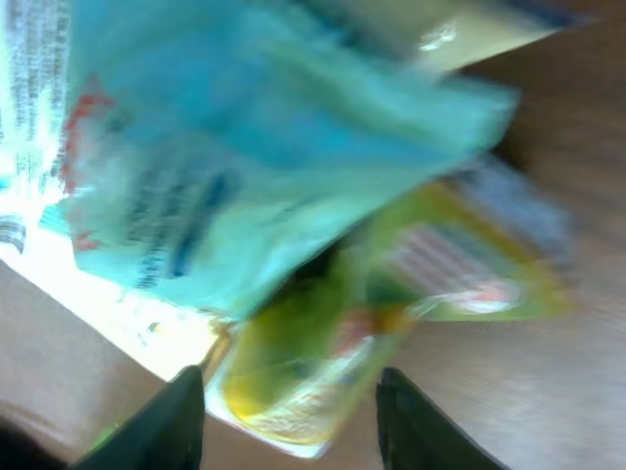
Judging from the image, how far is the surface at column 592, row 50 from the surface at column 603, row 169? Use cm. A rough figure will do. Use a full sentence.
The straight-line distance between the surface at column 592, row 50 and the surface at column 603, row 169 is 4 cm.

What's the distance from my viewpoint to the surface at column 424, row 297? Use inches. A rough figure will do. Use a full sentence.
The depth of the surface at column 424, row 297 is 5 in.

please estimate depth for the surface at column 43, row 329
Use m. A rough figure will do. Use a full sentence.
The distance from the camera to the surface at column 43, row 329 is 0.26 m.

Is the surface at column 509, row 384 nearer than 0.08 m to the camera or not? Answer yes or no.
No

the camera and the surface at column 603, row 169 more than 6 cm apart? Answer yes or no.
Yes

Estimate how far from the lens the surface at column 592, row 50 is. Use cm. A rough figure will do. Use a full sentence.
The depth of the surface at column 592, row 50 is 12 cm.

